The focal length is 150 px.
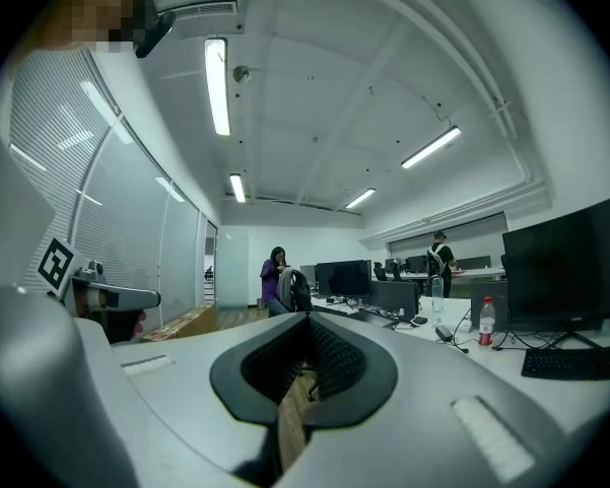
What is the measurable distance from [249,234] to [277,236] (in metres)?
0.862

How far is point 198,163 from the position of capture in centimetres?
240.7

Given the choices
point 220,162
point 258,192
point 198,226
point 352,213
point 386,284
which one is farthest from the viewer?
point 352,213

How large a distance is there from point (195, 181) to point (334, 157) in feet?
9.496

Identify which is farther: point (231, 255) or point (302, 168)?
point (231, 255)

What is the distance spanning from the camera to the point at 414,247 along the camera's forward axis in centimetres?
390.8

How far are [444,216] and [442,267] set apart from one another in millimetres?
1298

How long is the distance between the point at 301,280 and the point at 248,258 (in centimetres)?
346.4

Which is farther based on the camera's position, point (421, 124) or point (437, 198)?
point (437, 198)

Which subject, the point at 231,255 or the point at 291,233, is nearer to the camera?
the point at 231,255

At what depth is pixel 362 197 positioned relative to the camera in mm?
3531

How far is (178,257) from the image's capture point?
1.946m

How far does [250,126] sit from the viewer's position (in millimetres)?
2076

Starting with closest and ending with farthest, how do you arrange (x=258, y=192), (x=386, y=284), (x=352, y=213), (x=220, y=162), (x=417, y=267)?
1. (x=386, y=284)
2. (x=220, y=162)
3. (x=417, y=267)
4. (x=258, y=192)
5. (x=352, y=213)

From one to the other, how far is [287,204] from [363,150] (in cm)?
297.0

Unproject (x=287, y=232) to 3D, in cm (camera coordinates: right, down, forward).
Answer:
(-54.5, -35.2, 476.8)

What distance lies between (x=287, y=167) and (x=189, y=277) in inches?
125.55

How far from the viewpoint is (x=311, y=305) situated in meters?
1.112

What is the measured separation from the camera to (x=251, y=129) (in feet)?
7.042

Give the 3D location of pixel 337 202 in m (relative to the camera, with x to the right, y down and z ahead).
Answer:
(1.152, -1.474, 5.210)

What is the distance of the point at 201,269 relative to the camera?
2.834 m

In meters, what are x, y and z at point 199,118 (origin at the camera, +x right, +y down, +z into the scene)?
(-1.939, -2.274, 1.942)

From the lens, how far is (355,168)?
3347 mm
